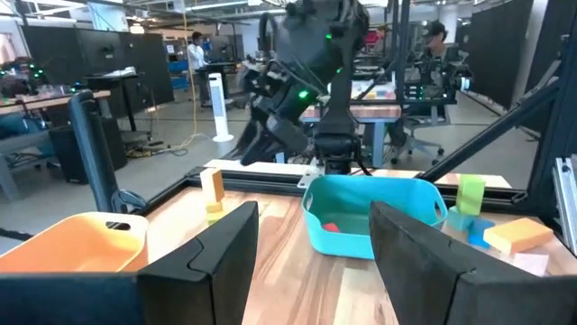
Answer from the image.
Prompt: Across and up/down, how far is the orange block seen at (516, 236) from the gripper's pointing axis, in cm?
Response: Move 22.4 centimetres to the right and 11.7 centimetres down.

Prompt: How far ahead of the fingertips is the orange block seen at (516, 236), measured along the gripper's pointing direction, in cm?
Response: Roughly 16.2 centimetres.

